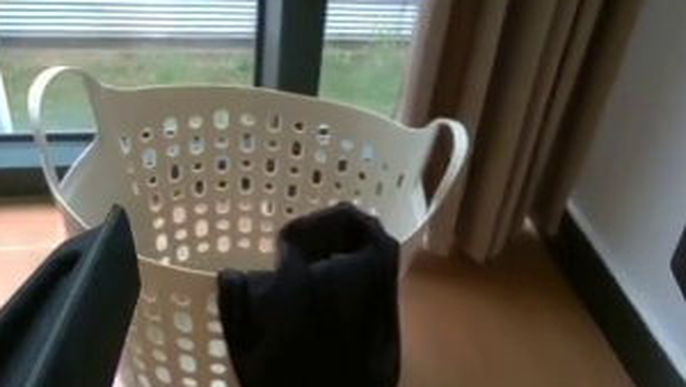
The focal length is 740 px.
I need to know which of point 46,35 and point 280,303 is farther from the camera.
Point 46,35
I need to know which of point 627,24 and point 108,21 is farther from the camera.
Point 108,21
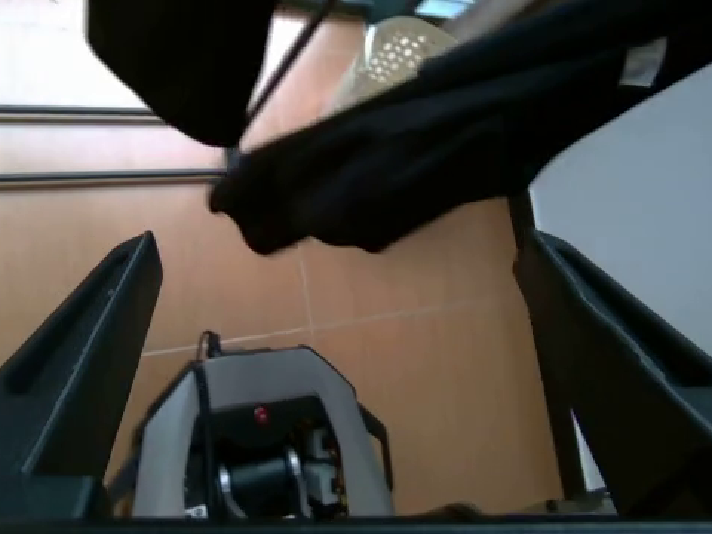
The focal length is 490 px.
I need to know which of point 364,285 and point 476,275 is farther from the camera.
Point 476,275
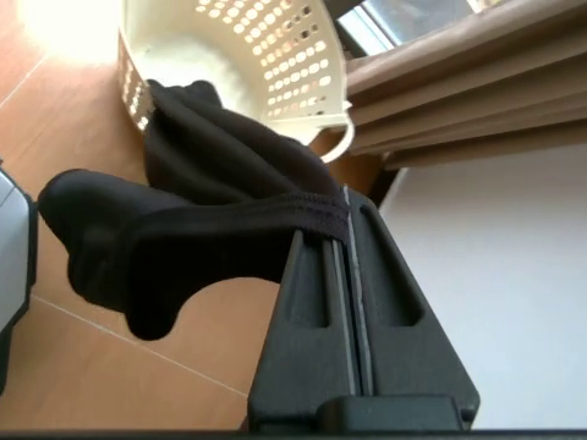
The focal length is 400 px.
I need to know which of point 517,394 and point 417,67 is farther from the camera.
Point 417,67
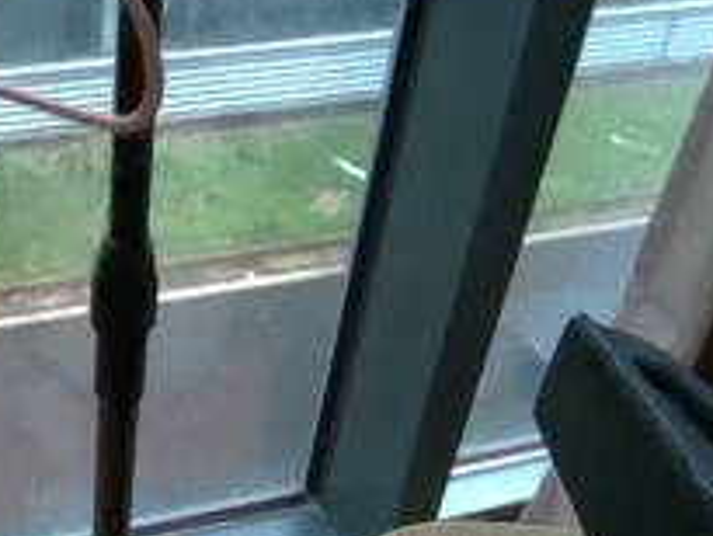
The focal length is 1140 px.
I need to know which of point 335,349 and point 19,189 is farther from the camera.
Point 335,349
